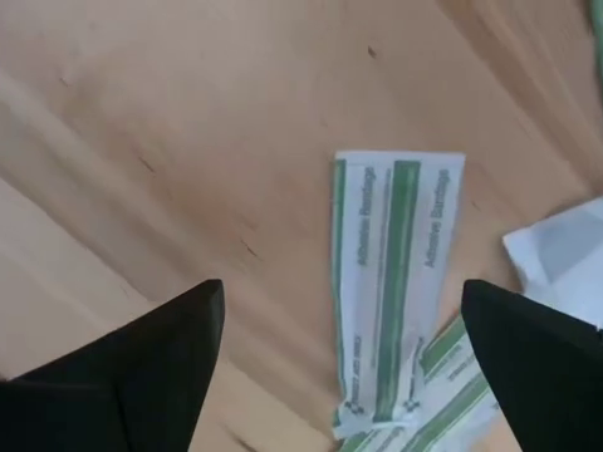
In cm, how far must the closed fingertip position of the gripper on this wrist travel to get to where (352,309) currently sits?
1.1

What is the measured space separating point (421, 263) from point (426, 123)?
0.038m

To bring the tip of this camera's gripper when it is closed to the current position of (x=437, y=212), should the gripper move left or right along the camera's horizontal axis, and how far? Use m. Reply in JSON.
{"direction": "right", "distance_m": 0.024}

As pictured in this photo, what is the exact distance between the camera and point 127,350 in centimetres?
6.7

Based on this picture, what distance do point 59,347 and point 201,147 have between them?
0.078 m

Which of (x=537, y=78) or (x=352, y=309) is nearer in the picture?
(x=537, y=78)

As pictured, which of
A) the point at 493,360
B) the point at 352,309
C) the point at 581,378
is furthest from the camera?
the point at 352,309

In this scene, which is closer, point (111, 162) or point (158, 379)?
point (158, 379)

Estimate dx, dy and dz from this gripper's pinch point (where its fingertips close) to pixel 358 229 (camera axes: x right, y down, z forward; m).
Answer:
(0.003, -0.019, 0.002)

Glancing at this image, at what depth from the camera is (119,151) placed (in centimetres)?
10.5

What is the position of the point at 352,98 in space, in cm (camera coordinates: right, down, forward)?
(1.3, -3.1, 10.0)

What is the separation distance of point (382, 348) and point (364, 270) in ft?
0.089

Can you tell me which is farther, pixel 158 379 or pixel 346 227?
pixel 346 227

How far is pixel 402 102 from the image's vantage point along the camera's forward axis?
100 mm

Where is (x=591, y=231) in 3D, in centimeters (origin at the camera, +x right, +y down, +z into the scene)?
(7.7, 0.2, 10.6)

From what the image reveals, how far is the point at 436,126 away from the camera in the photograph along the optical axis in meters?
0.102

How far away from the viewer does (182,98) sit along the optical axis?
3.95 inches

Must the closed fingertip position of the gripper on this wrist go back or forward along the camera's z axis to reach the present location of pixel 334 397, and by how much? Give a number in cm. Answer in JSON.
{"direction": "forward", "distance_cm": 2.1}

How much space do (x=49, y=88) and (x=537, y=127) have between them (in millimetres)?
122

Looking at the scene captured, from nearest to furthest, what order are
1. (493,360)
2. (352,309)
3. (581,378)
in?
1. (581,378)
2. (493,360)
3. (352,309)

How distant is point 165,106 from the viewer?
0.101m

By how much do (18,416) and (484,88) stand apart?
4.23 inches

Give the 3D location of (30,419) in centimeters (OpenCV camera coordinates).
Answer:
(-2.9, 2.0, 4.3)

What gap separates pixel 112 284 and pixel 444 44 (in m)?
0.109

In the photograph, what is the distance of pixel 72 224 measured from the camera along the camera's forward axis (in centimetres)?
11.2

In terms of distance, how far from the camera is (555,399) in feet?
0.236

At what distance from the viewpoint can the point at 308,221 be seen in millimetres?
111
